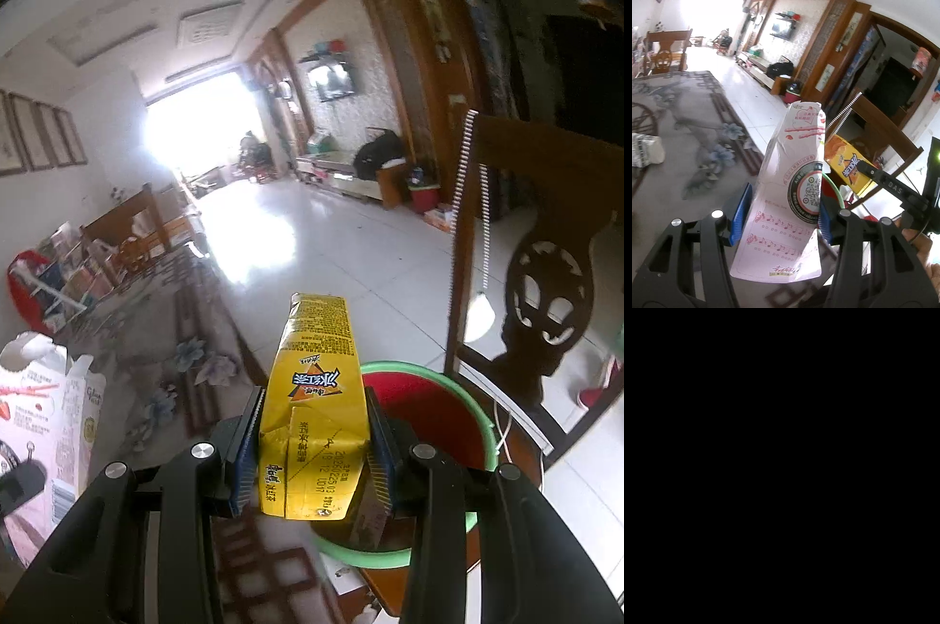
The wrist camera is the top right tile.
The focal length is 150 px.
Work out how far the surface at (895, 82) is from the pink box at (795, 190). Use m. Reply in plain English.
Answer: A straight line from the surface at (895, 82) to the pink box at (795, 190) would be 4.087 m long.
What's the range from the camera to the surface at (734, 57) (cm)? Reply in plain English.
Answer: Along the camera's viewing axis, the surface at (734, 57) is 365.2 cm out.
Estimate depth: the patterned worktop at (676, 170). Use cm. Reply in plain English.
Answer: In camera coordinates, the patterned worktop at (676, 170) has a depth of 21.4 cm.
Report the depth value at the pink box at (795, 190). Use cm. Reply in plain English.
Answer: From where the picture was taken, the pink box at (795, 190) is about 9.3 cm away.
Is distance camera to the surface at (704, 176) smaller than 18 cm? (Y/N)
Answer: N
